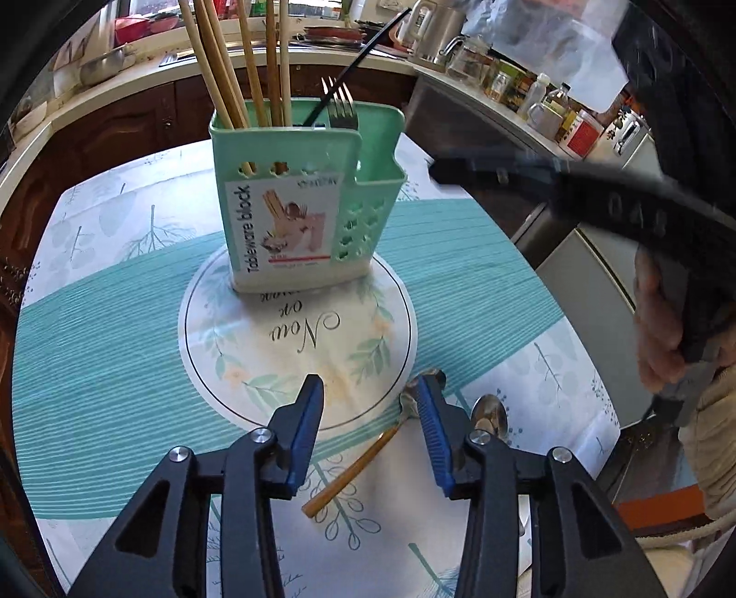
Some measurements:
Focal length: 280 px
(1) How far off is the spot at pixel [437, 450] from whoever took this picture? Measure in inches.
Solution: roughly 3.1 inches
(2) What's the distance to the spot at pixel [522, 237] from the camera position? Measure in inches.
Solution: roughly 25.6 inches
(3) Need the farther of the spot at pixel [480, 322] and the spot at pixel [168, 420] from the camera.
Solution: the spot at pixel [480, 322]
